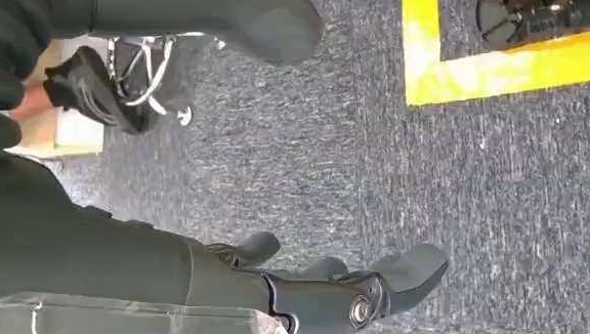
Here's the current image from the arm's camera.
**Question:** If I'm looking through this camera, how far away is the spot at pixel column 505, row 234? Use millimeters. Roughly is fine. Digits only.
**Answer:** 548

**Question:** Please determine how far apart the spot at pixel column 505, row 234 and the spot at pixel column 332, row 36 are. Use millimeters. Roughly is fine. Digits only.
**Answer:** 414

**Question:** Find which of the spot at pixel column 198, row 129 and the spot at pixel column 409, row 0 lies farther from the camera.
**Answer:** spot at pixel column 198, row 129

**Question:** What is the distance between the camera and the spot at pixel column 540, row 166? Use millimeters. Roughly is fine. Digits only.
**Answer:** 517

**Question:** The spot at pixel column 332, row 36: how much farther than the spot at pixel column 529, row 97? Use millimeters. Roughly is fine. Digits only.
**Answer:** 213

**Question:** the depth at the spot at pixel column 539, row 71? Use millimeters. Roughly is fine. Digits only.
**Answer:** 517

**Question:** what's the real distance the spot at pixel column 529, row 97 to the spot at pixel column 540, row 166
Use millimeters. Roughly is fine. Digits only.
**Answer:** 86

